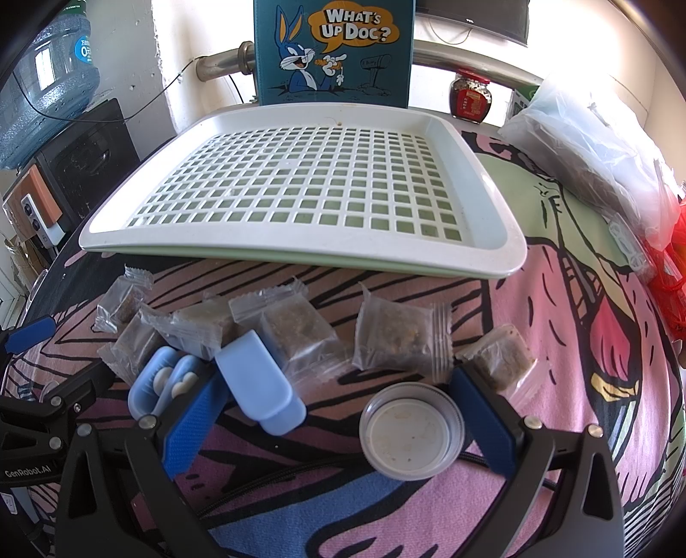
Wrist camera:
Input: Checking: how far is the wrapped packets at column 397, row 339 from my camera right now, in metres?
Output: 0.106 metres
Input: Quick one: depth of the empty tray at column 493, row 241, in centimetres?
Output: 12.9 centimetres
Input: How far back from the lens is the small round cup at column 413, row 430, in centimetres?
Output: 9.1 centimetres
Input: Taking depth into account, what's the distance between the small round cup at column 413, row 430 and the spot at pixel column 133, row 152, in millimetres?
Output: 599 millimetres
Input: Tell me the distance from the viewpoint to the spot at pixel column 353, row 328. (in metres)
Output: 0.128 metres
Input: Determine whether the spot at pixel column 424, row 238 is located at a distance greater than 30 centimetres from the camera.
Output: No
